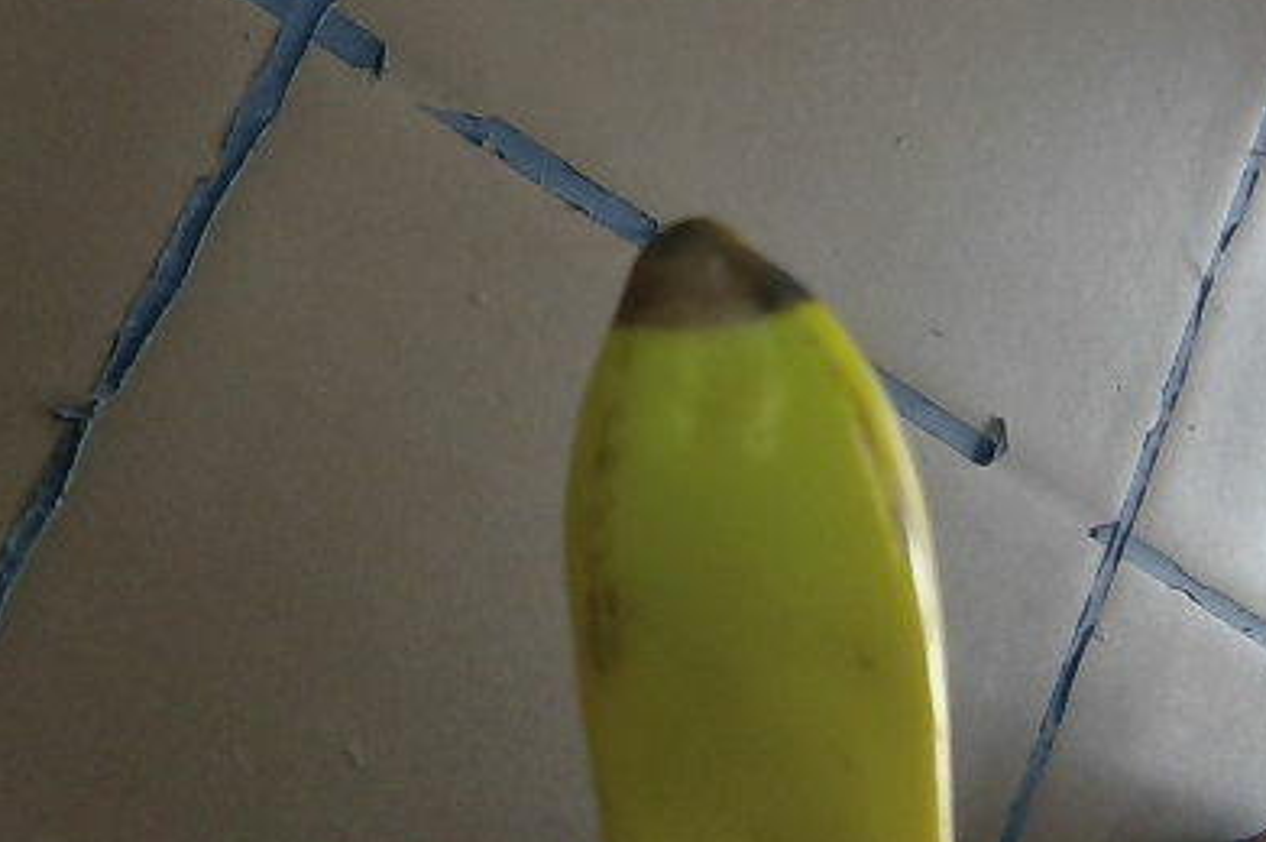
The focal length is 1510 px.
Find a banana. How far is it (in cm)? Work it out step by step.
Position in the image: (752, 568)
Edges: (573, 619), (935, 596)
Apparent size = sqrt((935 - 573)**2 + (619 - 596)**2) = 363 px
Physical size ~ 3.3 cm
Depth = focal length * physical size / apparent size = 1510 * 3.3 / 363 = 13.7 cm
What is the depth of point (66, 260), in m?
0.345
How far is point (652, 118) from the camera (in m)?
0.444
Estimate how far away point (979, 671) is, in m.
0.554
